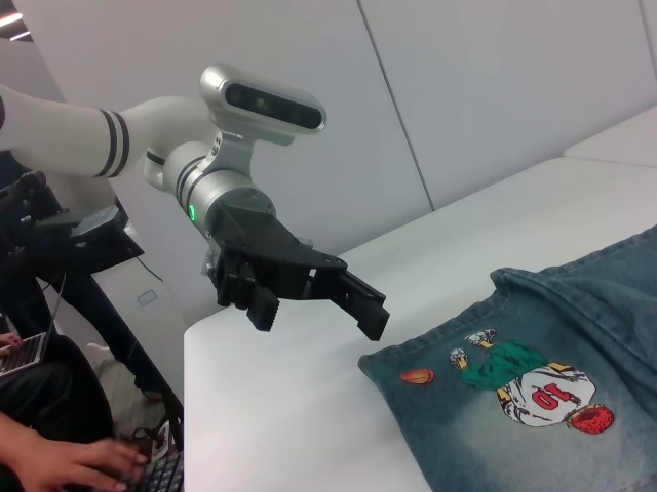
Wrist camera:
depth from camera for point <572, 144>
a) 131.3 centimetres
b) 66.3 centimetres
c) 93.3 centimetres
c
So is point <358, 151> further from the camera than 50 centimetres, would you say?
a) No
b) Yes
b
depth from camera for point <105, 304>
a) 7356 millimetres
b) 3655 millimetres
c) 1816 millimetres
c
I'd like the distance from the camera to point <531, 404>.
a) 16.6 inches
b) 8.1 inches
a
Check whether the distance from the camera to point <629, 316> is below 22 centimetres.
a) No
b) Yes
a
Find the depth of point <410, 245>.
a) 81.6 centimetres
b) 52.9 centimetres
a
